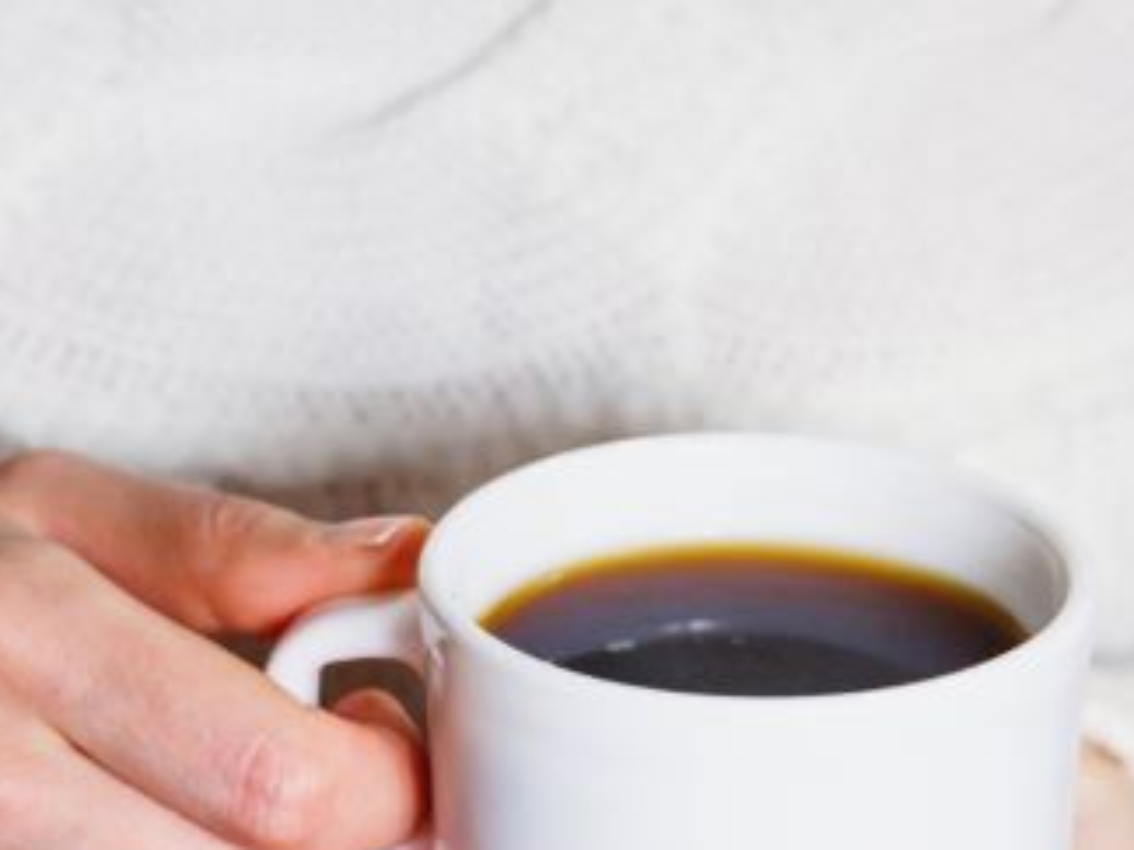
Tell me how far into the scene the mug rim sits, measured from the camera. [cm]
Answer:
Looks like 43.4 centimeters.
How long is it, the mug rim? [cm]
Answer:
I'd say 8.0 centimeters.
